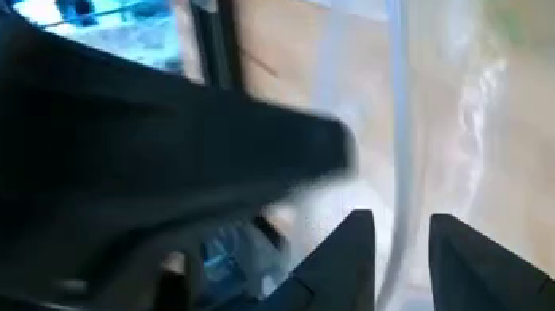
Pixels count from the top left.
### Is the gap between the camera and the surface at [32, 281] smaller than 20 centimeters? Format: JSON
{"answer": true}

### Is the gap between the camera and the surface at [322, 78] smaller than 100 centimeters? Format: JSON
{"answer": true}

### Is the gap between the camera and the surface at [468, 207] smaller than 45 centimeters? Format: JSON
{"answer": true}

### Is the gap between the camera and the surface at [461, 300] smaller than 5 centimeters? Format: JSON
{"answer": false}

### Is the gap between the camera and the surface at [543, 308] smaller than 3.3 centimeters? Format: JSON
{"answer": false}

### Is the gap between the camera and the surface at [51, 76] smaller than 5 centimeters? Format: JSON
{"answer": false}

